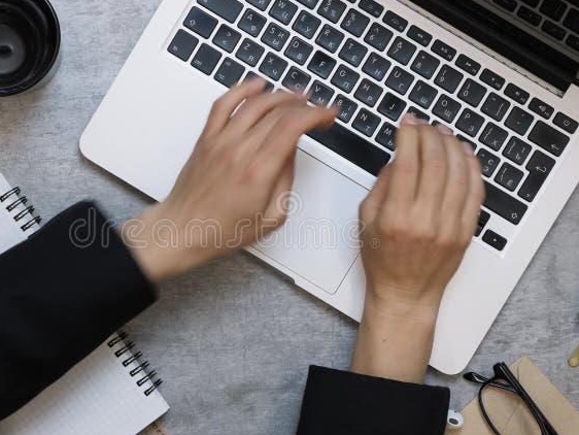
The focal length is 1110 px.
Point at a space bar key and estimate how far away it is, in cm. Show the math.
Location: (352, 147)
Opposite edges: (313, 130), (385, 165)
Span in pixels = √((385 − 313)² + (165 − 130)²) = 80 px
Physical span ≈ 5.8 cm
Distance = focal length × physical span ÷ span in pixels = 1110 × 5.8 ÷ 80 = 80.5 cm
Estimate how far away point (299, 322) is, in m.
0.829
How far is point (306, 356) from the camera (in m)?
0.828
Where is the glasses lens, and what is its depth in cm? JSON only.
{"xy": [510, 414], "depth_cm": 82.5}
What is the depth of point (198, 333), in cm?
82.9
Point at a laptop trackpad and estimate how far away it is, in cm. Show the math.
Location: (318, 225)
Opposite edges: (312, 282), (325, 165)
Span in pixels = √((325 − 312)² + (282 − 165)²) = 118 px
Physical span ≈ 8.5 cm
Distance = focal length × physical span ÷ span in pixels = 1110 × 8.5 ÷ 118 = 80.0 cm
